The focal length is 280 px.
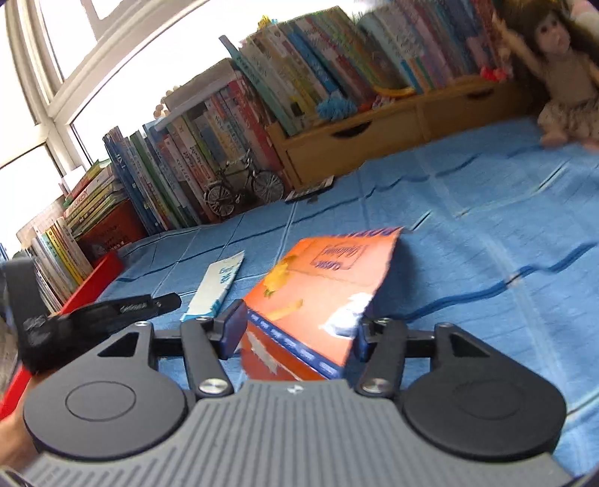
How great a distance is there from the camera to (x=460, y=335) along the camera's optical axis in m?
0.075

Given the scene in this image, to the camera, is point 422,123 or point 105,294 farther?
point 105,294

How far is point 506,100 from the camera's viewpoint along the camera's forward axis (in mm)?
333

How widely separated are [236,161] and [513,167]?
18.00 inches

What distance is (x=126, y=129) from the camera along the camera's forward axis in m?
0.481

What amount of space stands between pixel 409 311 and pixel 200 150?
48.4cm

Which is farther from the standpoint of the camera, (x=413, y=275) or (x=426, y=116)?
(x=426, y=116)

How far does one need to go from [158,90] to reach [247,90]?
0.380 meters

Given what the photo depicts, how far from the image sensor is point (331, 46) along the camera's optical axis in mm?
412

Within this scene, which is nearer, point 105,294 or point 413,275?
point 413,275

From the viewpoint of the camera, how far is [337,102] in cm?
42.7

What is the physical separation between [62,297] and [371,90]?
2.671ft

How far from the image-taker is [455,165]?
31.6cm

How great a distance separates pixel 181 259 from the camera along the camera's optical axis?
18.56 inches

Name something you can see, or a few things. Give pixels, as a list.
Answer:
- doll [565, 82]
- tilted orange box [318, 285]

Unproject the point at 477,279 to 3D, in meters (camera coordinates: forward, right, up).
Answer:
(0.173, 0.134, -0.030)

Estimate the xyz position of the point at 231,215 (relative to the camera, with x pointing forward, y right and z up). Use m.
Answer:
(0.548, -0.126, 0.046)

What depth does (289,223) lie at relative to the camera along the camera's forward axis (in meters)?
0.396
